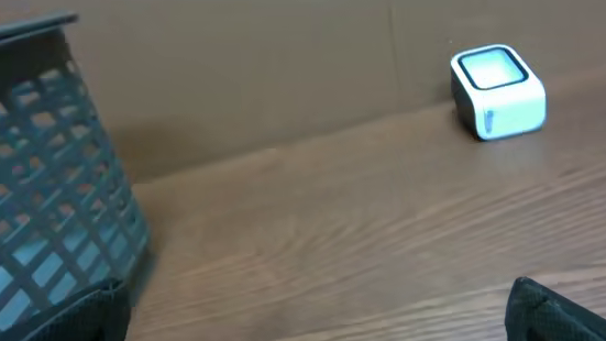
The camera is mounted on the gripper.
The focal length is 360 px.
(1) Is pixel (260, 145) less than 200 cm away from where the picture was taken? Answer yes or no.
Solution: Yes
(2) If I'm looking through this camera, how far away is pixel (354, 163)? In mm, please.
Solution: 518 mm
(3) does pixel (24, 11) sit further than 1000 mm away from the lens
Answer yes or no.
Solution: No
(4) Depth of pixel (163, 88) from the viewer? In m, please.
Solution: 0.593 m
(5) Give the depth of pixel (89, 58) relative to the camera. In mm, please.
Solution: 567 mm
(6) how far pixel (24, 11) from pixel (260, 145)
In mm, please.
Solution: 397 mm
